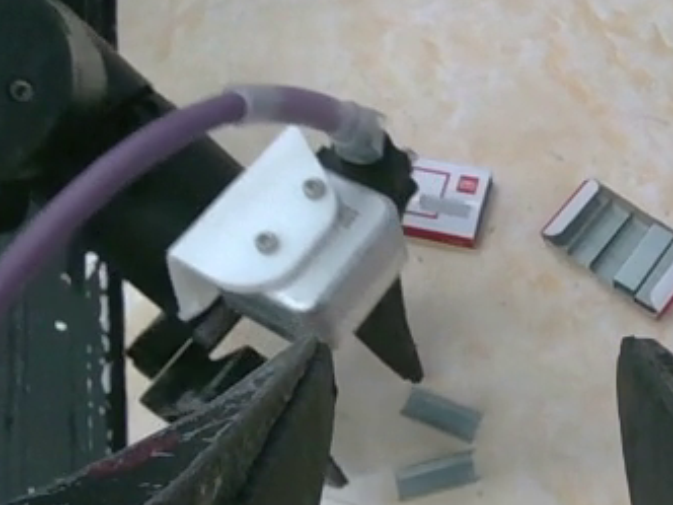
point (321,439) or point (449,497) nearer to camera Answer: point (321,439)
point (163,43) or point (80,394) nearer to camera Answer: point (80,394)
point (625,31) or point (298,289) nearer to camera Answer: point (298,289)
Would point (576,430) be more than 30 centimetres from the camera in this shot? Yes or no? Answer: yes
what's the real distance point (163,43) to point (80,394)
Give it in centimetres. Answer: 20.9 centimetres
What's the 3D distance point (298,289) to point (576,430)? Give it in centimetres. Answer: 21.3 centimetres
